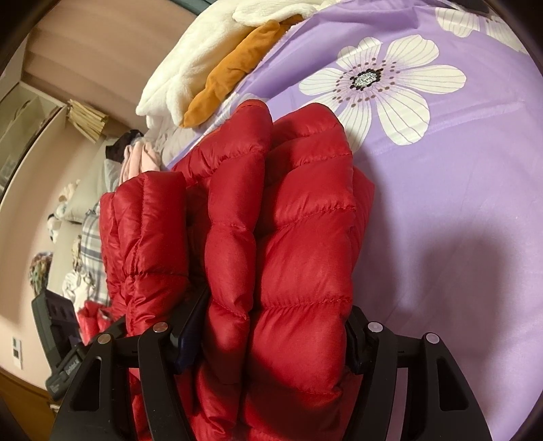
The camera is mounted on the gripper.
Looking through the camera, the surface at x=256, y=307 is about 8.8cm away.
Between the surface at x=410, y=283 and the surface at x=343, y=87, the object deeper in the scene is the surface at x=343, y=87.
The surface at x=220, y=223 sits 9.2cm from the camera.
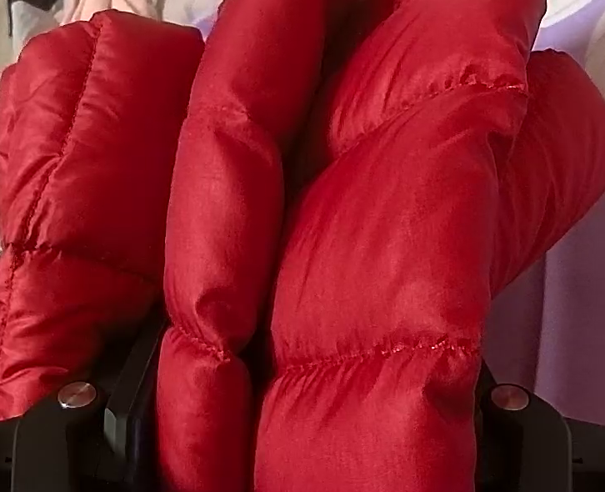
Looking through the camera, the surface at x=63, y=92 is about 9.8cm away.
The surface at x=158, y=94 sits 10.4cm from the camera.
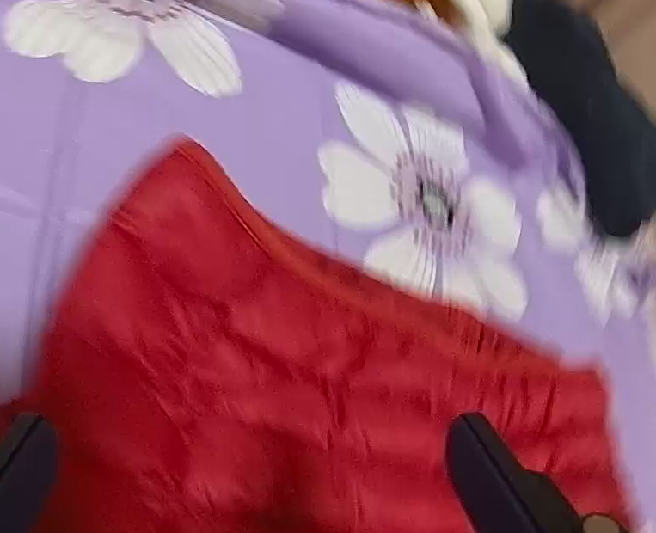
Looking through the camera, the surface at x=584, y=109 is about 55.7cm away.
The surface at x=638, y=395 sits 55.5cm from the camera.
